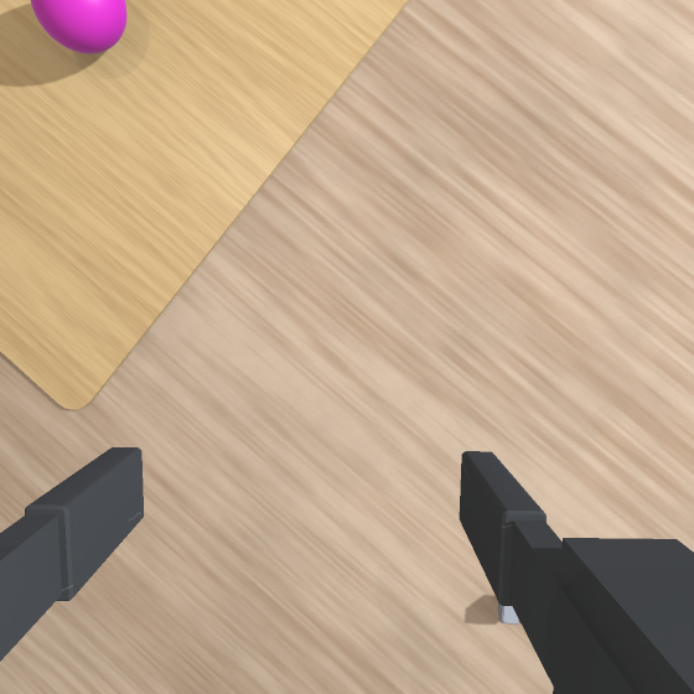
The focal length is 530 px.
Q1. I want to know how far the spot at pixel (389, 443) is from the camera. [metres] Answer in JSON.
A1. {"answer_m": 0.274}

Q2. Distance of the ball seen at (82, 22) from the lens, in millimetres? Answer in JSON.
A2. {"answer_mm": 249}

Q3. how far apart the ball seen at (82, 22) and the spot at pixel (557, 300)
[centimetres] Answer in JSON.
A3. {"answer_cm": 26.3}

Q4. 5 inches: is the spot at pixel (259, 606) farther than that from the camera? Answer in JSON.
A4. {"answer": true}

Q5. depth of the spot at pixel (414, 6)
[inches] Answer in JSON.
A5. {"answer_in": 10.5}

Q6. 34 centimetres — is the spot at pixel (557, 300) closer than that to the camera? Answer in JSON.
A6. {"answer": true}

